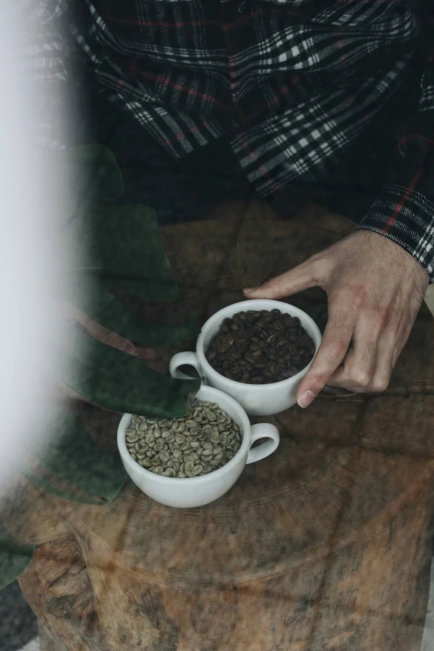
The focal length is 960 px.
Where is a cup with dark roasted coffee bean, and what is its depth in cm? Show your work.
Pixel: (255, 354)
Edge pixels: (170, 366), (320, 342)
Size in the image = sqrt((320 - 170)**2 + (366 - 342)**2) = 152 px
True size ~ 12.7 cm
Depth = focal length * true size / size in the image = 960 * 12.7 / 152 = 80.2 cm
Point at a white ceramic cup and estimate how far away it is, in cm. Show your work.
Pixel: (209, 481)
Edge pixels: (137, 486), (277, 430)
Size in the image = sqrt((277 - 137)**2 + (486 - 430)**2) = 151 px
True size ~ 11.2 cm
Depth = focal length * true size / size in the image = 960 * 11.2 / 151 = 71.2 cm
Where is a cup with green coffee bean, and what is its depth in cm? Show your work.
Pixel: (193, 450)
Edge pixels: (125, 466), (276, 430)
Size in the image = sqrt((276 - 125)**2 + (466 - 430)**2) = 155 px
True size ~ 11.8 cm
Depth = focal length * true size / size in the image = 960 * 11.8 / 155 = 73.1 cm
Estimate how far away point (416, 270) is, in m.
0.881
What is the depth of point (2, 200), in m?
0.572
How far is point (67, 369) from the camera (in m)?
0.645
